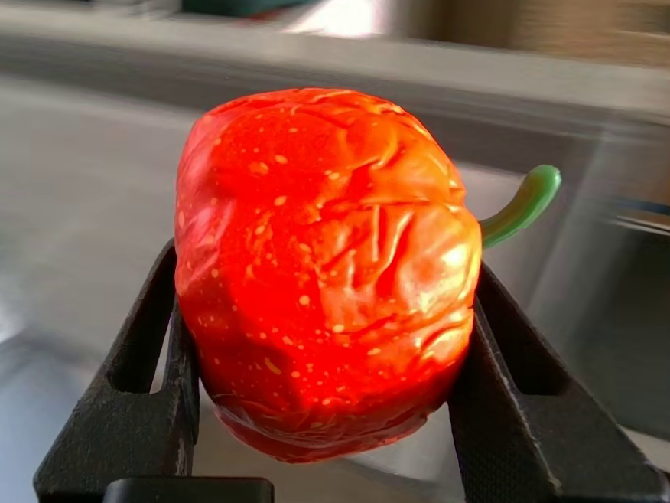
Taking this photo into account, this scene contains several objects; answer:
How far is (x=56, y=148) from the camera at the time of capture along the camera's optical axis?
345 mm

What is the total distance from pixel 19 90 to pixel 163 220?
0.438ft

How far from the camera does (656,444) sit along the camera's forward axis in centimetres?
48.7

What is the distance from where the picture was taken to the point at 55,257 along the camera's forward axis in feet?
1.423

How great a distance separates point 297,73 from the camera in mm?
275

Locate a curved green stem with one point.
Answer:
(531, 200)

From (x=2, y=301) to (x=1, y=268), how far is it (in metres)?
0.073

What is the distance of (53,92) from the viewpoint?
0.314 meters

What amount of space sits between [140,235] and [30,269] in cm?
18.0

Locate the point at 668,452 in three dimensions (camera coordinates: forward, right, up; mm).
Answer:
(484, 303, -184)

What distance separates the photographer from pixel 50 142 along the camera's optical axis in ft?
1.126

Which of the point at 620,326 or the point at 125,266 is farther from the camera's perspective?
the point at 620,326

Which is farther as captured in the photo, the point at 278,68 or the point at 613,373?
the point at 613,373

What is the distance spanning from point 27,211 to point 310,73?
0.292 meters

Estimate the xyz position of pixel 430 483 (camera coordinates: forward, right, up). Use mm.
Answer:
(449, 84, -207)

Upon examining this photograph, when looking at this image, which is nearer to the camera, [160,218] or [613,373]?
[160,218]

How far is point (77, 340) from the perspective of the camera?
1.765ft

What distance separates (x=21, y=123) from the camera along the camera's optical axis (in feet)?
1.118
